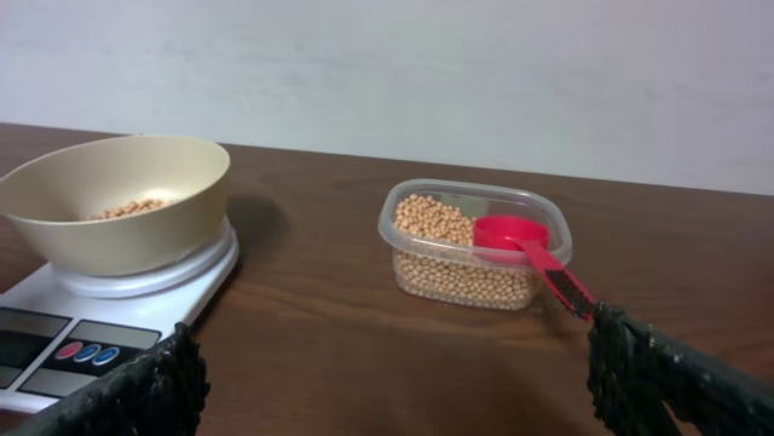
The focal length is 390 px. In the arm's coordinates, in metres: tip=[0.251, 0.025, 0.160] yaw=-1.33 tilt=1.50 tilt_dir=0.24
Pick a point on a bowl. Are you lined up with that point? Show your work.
Bowl: pixel (81, 181)
Where the gripper would land if lowered vertically: below the picture
Gap right in the picture ~ -0.278 m
Gap up in the picture ~ 0.264 m
Picture right, in the arm's axes = (cos(yaw), sin(yaw)) = (cos(-1.33), sin(-1.33)) = (0.238, -0.971)
Picture up, in the arm's axes = (-sin(yaw), cos(yaw)) = (0.971, 0.238)
Move = gap right * picture right + gap up * picture up = -0.278 * (0.238, -0.971) + 0.264 * (0.971, 0.238) = (0.190, 0.333) m
New position = tip + move = (0.251, 0.025) + (0.190, 0.333) = (0.441, 0.358) m
Length of the move = sqrt(0.190**2 + 0.333**2) = 0.383 m
Lined up (within 0.02 m)? 0.383 >= 0.02, so no
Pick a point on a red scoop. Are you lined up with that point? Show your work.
Red scoop: pixel (503, 231)
Where the gripper would land if lowered vertically: below the picture
Gap right in the picture ~ 0.114 m
Gap up in the picture ~ 0.243 m
Picture right, in the arm's axes = (cos(yaw), sin(yaw)) = (cos(-1.33), sin(-1.33)) = (0.238, -0.971)
Picture up, in the arm's axes = (-sin(yaw), cos(yaw)) = (0.971, 0.238)
Move = gap right * picture right + gap up * picture up = 0.114 * (0.238, -0.971) + 0.243 * (0.971, 0.238) = (0.263, -0.053) m
New position = tip + move = (0.251, 0.025) + (0.263, -0.053) = (0.514, -0.028) m
Length of the move = sqrt(0.263**2 + (-0.053)**2) = 0.268 m
Lined up (within 0.02 m)? 0.268 >= 0.02, so no
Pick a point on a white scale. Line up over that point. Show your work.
White scale: pixel (81, 321)
Where the gripper would land if lowered vertically: below the picture
Gap right in the picture ~ -0.215 m
Gap up in the picture ~ 0.146 m
Picture right, in the arm's axes = (cos(yaw), sin(yaw)) = (cos(-1.33), sin(-1.33)) = (0.238, -0.971)
Picture up, in the arm's axes = (-sin(yaw), cos(yaw)) = (0.971, 0.238)
Move = gap right * picture right + gap up * picture up = -0.215 * (0.238, -0.971) + 0.146 * (0.971, 0.238) = (0.091, 0.244) m
New position = tip + move = (0.251, 0.025) + (0.091, 0.244) = (0.342, 0.269) m
Length of the move = sqrt(0.091**2 + 0.244**2) = 0.260 m
Lined up to begin with (within 0.02 m)? 0.260 >= 0.02, so no
